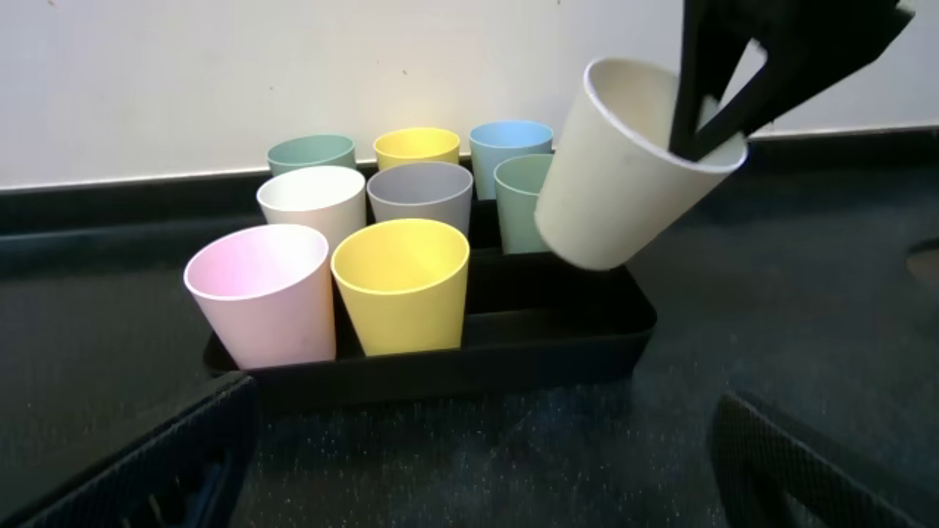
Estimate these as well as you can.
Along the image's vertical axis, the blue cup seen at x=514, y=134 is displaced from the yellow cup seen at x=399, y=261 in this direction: up.
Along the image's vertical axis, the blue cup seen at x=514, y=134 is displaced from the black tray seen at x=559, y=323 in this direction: up.
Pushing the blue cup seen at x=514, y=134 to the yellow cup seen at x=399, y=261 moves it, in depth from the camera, closer
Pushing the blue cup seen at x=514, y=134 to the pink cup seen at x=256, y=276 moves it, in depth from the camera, closer
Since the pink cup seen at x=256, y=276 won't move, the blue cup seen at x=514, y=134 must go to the left in the image to meet it.
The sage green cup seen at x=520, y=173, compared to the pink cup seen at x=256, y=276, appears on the right side in the image.
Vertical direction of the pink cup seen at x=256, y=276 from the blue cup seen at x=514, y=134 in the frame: down
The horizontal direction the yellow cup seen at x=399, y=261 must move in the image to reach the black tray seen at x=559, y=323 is right.
